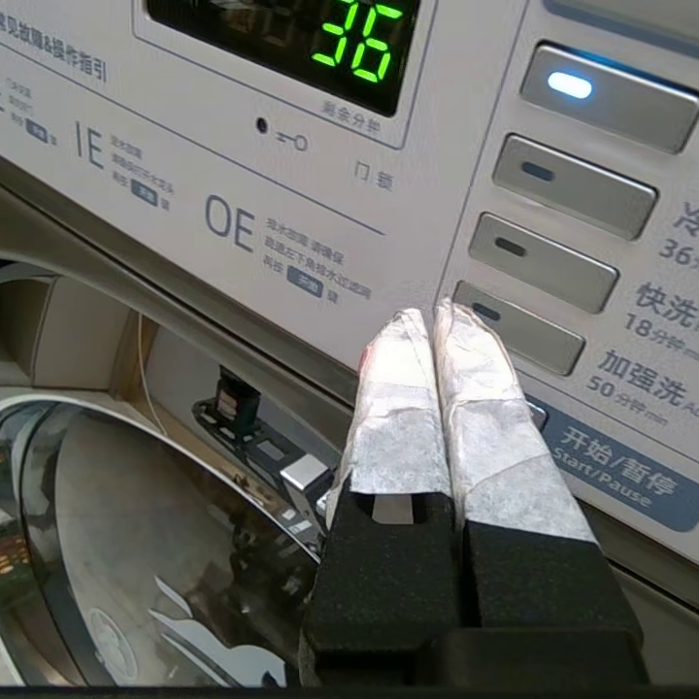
To carry something from the grey button at (577, 187) over to the display, which direction in the camera image does the arm travel, right or left?
left
Which direction would be a mistaken instruction for sliding from the grey button at (577, 187) over to the display in this image, left or right?
right
